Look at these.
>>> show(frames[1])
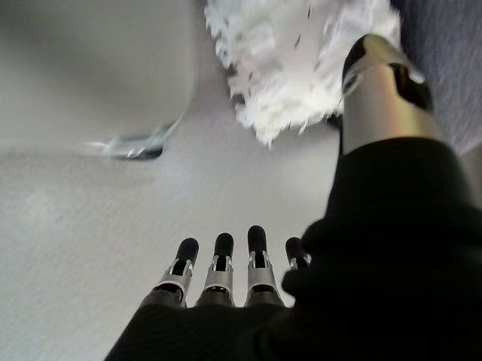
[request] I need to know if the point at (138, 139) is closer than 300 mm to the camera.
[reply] no
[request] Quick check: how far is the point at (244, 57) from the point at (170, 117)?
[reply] 213 mm
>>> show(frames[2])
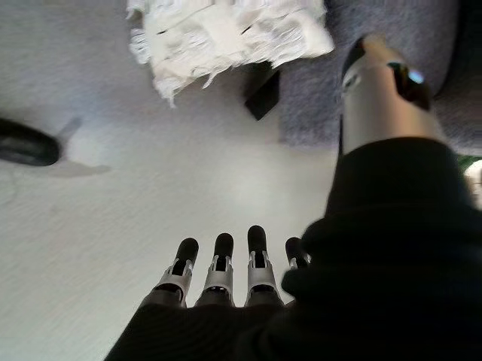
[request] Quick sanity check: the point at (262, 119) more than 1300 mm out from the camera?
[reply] no
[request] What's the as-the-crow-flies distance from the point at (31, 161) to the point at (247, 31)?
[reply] 405 mm
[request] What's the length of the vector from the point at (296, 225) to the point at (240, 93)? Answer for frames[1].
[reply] 396 mm
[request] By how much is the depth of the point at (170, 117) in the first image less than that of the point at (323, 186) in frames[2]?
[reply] 343 mm
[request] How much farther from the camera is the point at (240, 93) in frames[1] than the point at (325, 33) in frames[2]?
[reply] 247 mm
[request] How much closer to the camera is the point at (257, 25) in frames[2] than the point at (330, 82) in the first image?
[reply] 65 mm
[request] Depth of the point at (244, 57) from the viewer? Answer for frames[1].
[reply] 509 mm
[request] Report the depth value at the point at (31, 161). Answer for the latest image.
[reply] 378 mm
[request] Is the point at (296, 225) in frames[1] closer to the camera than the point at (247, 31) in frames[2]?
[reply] no
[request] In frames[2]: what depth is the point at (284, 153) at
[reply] 724 mm
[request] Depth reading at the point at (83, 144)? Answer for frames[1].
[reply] 480 mm
